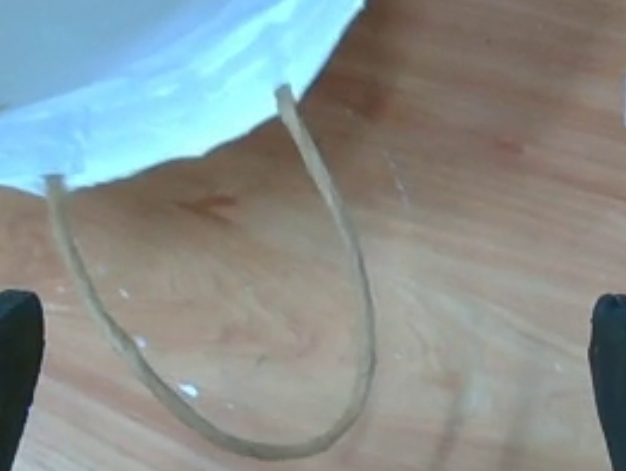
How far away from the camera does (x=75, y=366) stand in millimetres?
325

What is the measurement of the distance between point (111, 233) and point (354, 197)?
0.092 m

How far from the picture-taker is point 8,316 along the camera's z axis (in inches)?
5.52

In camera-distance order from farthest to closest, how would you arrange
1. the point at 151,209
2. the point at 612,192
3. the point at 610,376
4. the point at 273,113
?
the point at 151,209
the point at 612,192
the point at 273,113
the point at 610,376

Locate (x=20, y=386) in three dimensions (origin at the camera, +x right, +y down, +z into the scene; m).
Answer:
(-0.045, 0.023, 0.145)

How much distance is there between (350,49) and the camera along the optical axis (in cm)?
36.8

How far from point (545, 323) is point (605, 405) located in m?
0.157

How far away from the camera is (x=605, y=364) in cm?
14.2

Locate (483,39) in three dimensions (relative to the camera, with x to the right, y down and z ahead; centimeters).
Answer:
(6.7, -7.6, 35.7)

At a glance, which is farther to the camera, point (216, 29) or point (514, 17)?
point (514, 17)

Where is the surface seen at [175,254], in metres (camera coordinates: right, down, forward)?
(-0.049, 0.007, 0.338)

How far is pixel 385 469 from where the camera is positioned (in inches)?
11.25

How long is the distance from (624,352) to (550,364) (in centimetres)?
16.2

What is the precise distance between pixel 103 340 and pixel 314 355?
0.075m

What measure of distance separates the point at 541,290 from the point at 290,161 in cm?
10.5

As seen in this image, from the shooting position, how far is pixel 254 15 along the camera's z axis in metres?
0.303

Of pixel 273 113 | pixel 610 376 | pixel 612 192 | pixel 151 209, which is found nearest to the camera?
pixel 610 376

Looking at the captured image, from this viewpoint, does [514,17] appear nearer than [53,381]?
No

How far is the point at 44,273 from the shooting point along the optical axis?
0.346 metres

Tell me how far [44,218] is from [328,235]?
0.112 metres

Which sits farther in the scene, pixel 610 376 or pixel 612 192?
pixel 612 192

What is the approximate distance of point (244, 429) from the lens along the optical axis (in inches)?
11.86

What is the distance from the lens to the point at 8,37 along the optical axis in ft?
1.115
